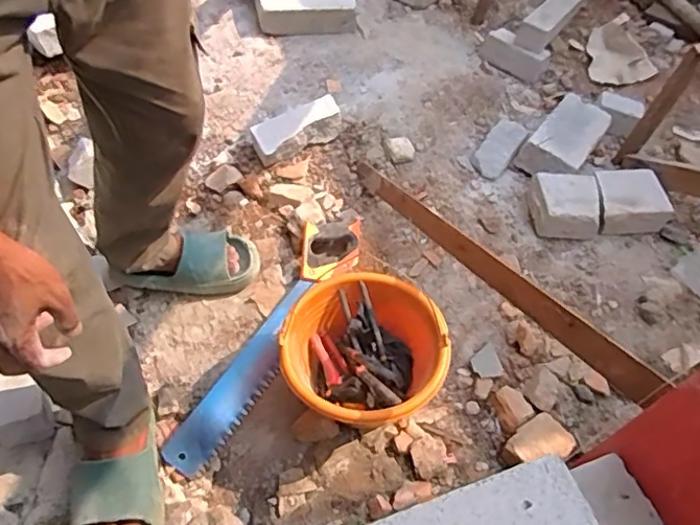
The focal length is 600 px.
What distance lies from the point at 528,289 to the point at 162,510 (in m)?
0.62

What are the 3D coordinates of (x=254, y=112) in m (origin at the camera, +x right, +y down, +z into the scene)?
(-0.230, -0.360, 1.435)

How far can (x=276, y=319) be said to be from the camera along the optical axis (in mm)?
1099

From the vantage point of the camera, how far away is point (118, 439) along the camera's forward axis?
2.904 ft

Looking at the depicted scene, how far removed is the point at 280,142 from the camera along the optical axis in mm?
1263

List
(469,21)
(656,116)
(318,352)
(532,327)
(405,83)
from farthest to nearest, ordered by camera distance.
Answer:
(469,21) > (405,83) > (656,116) > (532,327) > (318,352)

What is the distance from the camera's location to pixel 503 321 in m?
1.12

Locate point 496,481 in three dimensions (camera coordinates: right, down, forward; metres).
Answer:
(0.080, 0.120, 0.326)

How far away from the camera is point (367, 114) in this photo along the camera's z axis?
143.7cm

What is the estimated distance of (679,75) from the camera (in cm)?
129.5

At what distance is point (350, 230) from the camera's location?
1194mm

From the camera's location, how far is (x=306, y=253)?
1135 millimetres

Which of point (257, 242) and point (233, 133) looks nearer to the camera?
point (257, 242)

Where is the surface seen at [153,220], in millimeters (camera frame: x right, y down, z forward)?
(-337, -72, 1022)

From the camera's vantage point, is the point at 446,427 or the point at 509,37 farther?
the point at 509,37

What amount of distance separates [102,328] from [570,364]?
795 millimetres

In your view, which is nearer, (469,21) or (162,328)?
(162,328)

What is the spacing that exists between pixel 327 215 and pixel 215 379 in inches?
16.11

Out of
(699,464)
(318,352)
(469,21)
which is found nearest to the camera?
(699,464)

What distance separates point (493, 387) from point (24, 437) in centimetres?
76.6

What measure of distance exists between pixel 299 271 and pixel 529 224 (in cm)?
50.7

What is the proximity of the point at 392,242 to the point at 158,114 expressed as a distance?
60.8 cm

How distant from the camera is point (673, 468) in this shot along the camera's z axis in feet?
1.49
